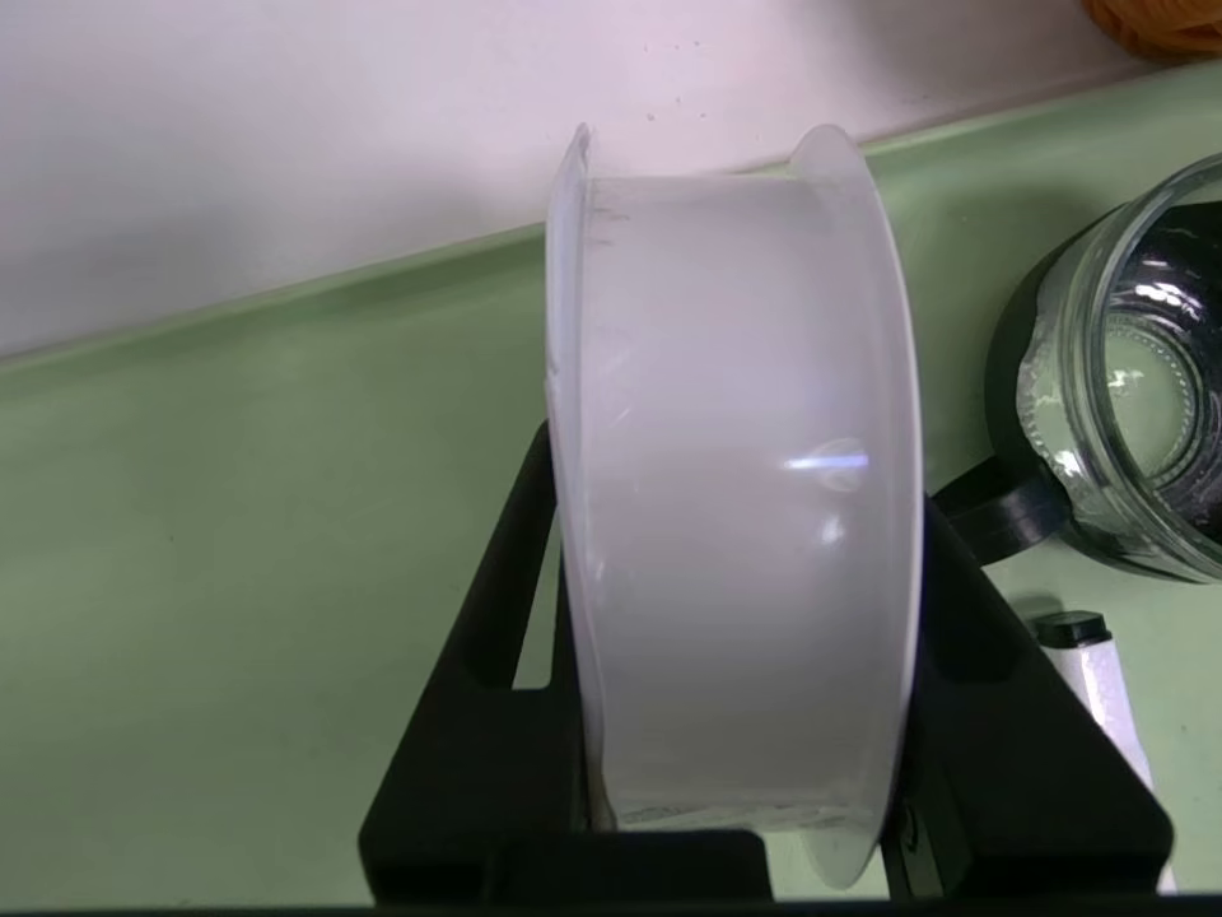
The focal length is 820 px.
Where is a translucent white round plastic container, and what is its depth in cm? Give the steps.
Location: (728, 326)
Endpoints: (560, 507), (922, 505)
Apparent size = sqrt((922 - 560)**2 + (507 - 505)**2) = 362 px
Actual size ~ 3.5 cm
Distance from the camera = focal length * actual size / apparent size = 820 * 3.5 / 362 = 7.9 cm
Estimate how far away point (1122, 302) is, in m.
0.176
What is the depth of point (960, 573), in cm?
9.0
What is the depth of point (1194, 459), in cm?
17.9
